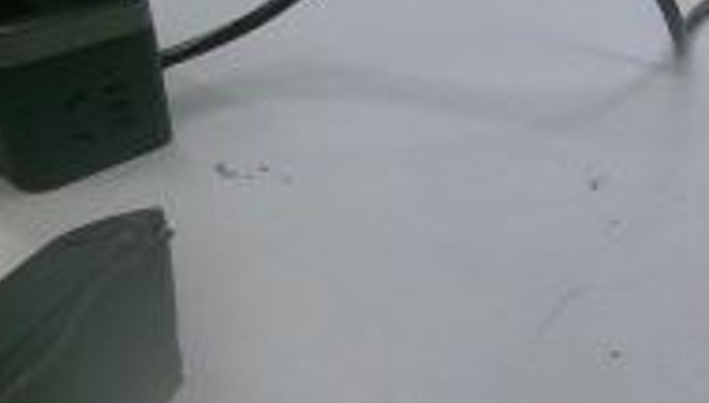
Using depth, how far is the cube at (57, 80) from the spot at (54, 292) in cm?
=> They're about 21.4 cm apart.
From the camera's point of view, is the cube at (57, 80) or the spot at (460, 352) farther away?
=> Probably the cube at (57, 80).
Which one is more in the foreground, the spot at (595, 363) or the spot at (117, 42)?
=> The nearer one is the spot at (595, 363).
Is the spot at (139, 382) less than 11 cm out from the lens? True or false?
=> True.
